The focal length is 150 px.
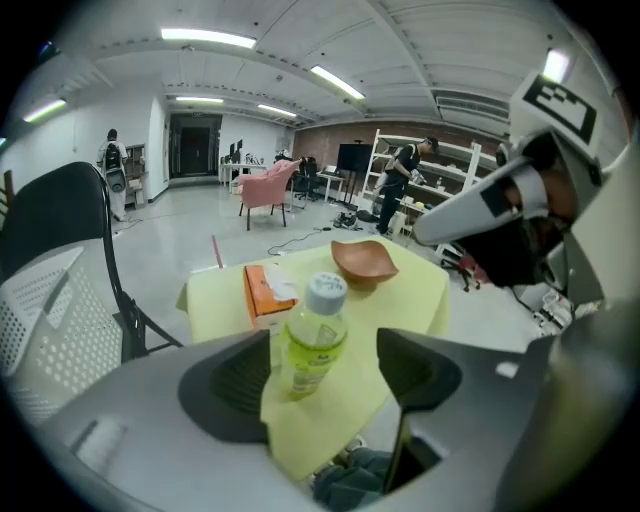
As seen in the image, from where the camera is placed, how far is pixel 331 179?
13.269ft

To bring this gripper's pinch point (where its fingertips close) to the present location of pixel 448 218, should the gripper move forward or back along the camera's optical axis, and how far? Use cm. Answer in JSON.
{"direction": "back", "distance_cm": 2.4}

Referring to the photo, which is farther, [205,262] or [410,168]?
[410,168]

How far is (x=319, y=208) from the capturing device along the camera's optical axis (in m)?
3.18

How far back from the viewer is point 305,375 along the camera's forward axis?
0.424 ft

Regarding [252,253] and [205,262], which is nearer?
[205,262]

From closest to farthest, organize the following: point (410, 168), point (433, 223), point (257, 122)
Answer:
point (433, 223), point (410, 168), point (257, 122)

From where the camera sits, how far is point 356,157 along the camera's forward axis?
3.36 m

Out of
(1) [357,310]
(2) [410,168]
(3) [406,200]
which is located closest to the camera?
(1) [357,310]

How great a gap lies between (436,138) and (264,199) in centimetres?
358.9

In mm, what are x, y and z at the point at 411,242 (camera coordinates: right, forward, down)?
(1515, 2430, -245)

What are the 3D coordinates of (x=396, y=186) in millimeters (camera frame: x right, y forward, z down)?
(1036, 1956, -1017)

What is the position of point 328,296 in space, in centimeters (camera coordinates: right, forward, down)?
(0.3, 10.7, 2.9)

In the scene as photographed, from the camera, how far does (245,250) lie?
4.194ft

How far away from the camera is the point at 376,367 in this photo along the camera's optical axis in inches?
9.73

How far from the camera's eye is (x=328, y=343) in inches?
4.50

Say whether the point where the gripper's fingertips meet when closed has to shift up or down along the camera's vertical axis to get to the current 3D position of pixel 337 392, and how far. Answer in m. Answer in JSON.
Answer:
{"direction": "down", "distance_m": 0.173}

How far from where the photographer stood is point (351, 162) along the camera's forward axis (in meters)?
3.50

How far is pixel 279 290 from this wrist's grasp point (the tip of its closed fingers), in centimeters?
19.6

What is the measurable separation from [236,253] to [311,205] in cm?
246.1

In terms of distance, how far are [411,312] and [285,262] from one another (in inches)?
16.85

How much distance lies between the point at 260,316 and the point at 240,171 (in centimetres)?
323.3

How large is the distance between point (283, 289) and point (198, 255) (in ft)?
4.18

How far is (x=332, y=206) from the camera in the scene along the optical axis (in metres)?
3.66

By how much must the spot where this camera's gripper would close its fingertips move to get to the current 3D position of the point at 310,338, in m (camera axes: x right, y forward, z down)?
(-0.020, 0.002, 0.013)

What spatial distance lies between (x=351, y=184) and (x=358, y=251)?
3.96 m

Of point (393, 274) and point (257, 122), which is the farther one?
point (257, 122)
